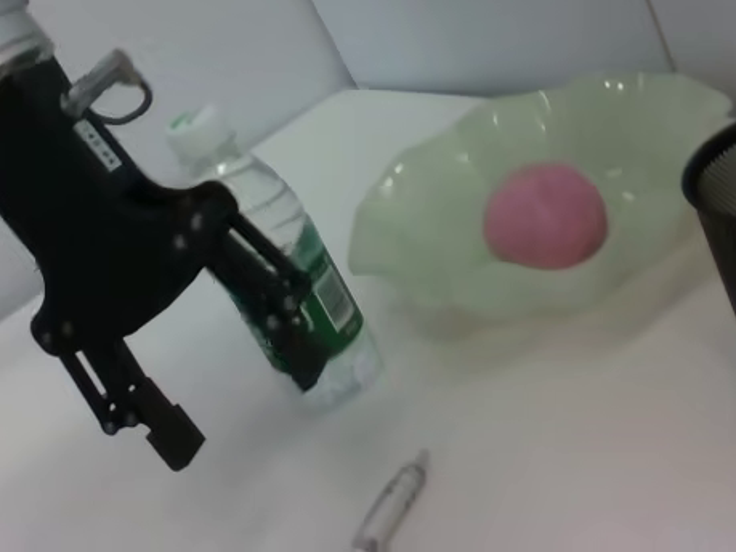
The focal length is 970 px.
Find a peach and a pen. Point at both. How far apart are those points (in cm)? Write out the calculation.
Peach: at (544, 215), depth ≈ 51.0 cm
Pen: at (390, 504), depth ≈ 43.4 cm
Difference across the image ≈ 15.4 cm
Depth difference = 51.0 - 43.4 = 7.6 cm
Distance = sqrt(difference across the image^2 + depth difference^2) = sqrt(15.4^2 + 7.6^2) = 17.2 cm
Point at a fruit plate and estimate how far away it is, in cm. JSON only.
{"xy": [651, 111], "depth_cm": 56.9}
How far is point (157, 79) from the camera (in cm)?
93.9
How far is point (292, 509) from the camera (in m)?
0.476
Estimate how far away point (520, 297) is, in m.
0.488
